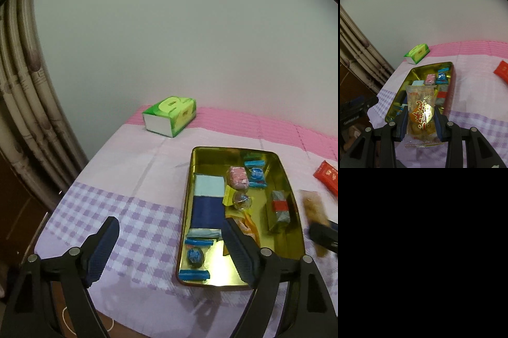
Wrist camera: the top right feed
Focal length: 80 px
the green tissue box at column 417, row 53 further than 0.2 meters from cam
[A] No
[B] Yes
B
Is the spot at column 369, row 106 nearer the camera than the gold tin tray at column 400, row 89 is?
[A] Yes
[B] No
A
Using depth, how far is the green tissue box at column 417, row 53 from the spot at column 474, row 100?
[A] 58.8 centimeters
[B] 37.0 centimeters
B
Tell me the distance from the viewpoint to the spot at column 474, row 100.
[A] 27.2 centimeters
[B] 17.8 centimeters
B
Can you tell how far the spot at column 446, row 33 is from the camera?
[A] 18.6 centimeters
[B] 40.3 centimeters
B
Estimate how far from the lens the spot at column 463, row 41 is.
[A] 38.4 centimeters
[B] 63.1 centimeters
A
